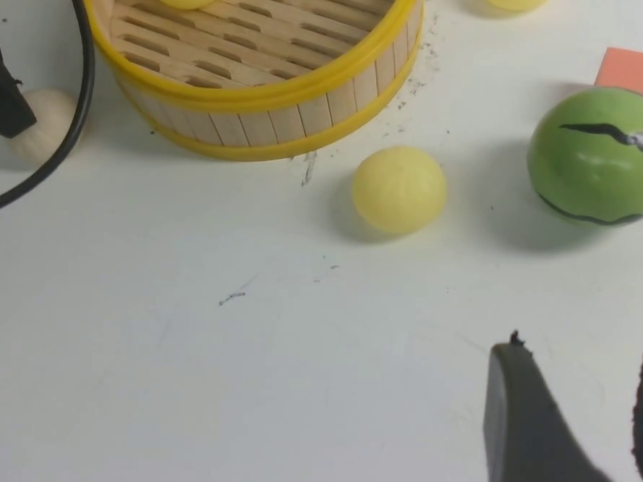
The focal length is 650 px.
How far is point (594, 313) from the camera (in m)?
0.356
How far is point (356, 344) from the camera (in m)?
0.365
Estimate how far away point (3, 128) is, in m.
0.399
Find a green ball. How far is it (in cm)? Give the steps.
Location: (605, 144)
Opposite edges: (591, 221), (620, 89)
Size in the image = sqrt((620 - 591)^2 + (221 - 89)^2) = 135 px
Real size: about 6.8 cm
Distance = focal length * real size / size in the image = 650 * 6.8 / 135 = 32.7 cm
